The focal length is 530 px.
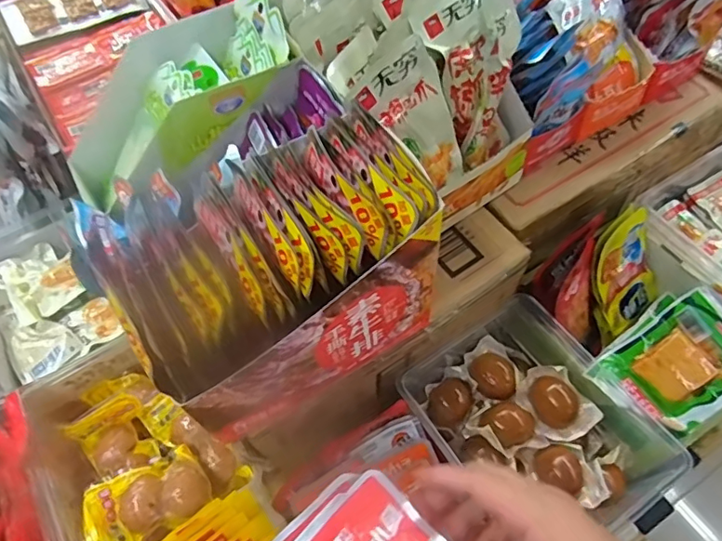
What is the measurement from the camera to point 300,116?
407mm

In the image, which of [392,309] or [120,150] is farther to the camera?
[120,150]

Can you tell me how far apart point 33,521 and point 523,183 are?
49.1 centimetres

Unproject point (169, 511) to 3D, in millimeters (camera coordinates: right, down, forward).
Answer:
(-161, 203, 441)

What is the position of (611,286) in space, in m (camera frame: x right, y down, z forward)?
(0.257, 0.017, 0.539)

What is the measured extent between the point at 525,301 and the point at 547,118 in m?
0.172

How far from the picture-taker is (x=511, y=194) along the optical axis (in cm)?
47.4

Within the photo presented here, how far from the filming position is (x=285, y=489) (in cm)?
41.3

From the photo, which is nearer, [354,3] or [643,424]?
[354,3]

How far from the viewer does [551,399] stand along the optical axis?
0.477m

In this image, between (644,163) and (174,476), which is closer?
(174,476)

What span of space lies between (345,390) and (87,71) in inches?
16.22

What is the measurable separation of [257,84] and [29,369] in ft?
1.163

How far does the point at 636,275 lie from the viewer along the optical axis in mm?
549

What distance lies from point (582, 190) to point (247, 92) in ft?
1.020

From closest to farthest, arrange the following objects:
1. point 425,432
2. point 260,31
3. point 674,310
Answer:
point 260,31 → point 425,432 → point 674,310

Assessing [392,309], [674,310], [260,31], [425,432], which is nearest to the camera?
[392,309]

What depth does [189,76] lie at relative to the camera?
1.302 feet

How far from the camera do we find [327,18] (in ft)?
1.246

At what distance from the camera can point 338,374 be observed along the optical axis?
0.375 metres

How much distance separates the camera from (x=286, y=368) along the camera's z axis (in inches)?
12.74

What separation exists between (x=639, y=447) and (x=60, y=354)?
543 mm

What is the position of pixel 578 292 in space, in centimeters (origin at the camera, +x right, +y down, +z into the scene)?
(21.1, 2.1, 51.1)
